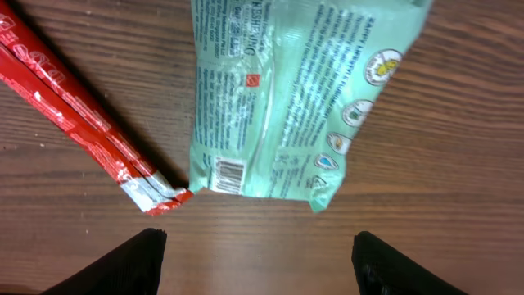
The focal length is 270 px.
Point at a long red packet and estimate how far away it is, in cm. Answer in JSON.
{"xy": [35, 74], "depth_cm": 11.0}
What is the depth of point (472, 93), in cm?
12.7
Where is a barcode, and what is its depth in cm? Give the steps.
Location: (228, 181)
Edge pixels: (215, 174), (242, 178)
Size in the image = sqrt((242 - 215)**2 + (178 - 174)**2) = 27 px
Real size ~ 1.4 cm
Depth = focal length * real size / size in the image = 270 * 1.4 / 27 = 14.0 cm
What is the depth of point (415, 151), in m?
0.15
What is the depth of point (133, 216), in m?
0.19
